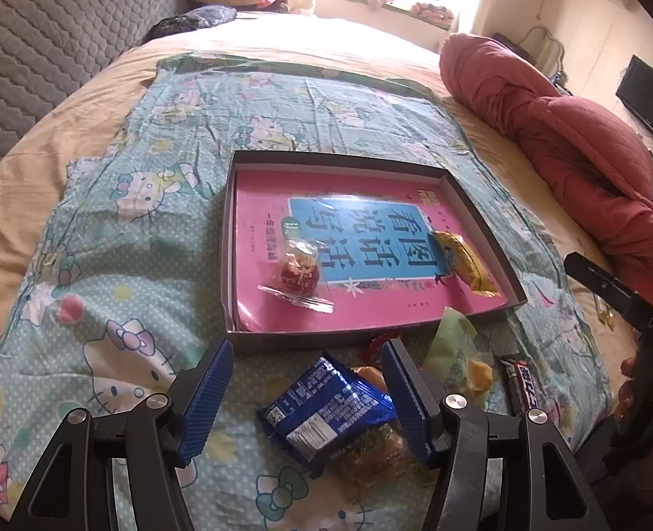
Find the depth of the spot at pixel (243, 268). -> About 248 mm
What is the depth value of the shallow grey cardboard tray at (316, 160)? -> About 343 mm
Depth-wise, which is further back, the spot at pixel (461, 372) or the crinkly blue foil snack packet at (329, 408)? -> The spot at pixel (461, 372)
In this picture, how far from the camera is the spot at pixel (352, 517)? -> About 143 mm
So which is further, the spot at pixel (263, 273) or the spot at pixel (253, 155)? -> The spot at pixel (253, 155)
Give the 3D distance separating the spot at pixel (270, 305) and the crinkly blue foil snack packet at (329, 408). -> About 99 mm
